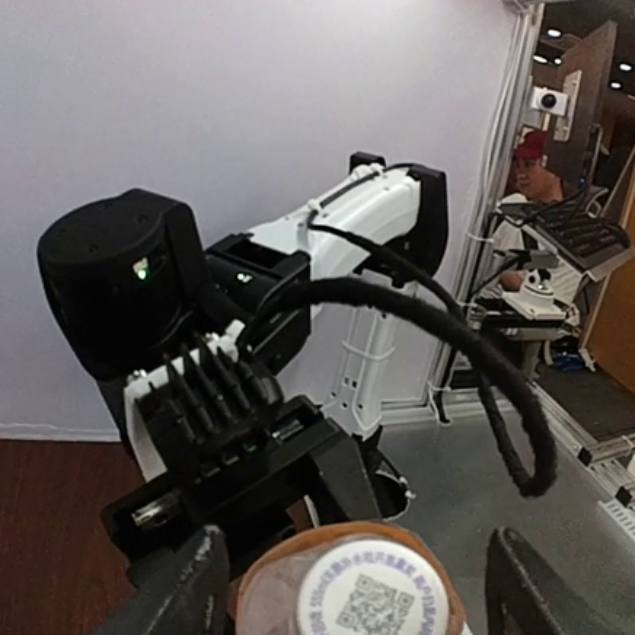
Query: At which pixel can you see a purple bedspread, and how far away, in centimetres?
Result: No purple bedspread in view.
